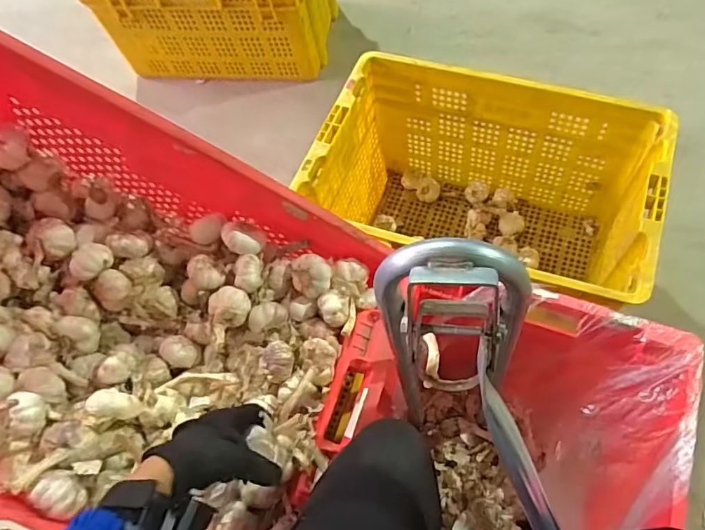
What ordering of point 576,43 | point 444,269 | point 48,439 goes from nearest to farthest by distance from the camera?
point 444,269
point 48,439
point 576,43

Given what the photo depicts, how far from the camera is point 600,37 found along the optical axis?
43.17 inches

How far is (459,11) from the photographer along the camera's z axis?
121.5 cm

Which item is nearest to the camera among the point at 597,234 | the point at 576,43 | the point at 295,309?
the point at 295,309

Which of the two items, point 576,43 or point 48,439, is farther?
point 576,43

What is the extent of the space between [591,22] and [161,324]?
1.111m

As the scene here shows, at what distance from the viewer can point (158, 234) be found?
66.0cm

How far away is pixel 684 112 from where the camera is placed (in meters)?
1.008

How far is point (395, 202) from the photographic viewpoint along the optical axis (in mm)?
1068

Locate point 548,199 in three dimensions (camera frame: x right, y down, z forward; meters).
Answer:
(0.409, -0.134, 0.973)

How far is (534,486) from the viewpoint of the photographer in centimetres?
38.7

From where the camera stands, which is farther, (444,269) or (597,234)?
(597,234)

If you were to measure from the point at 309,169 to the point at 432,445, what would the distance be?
19.39 inches

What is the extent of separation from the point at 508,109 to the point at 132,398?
0.731 m

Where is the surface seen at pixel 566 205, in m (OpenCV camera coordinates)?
(0.444, -0.122, 0.962)

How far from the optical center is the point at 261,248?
2.102 ft

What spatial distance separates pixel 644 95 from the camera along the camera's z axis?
106.1 centimetres

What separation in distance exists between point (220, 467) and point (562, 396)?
0.543 metres

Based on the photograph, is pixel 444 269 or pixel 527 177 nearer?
pixel 444 269

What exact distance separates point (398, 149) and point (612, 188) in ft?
1.431

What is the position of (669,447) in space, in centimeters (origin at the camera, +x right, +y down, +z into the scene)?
(39.1, 22.4, 52.6)

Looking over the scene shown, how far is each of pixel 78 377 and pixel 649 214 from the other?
778mm

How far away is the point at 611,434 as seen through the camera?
57.3 cm
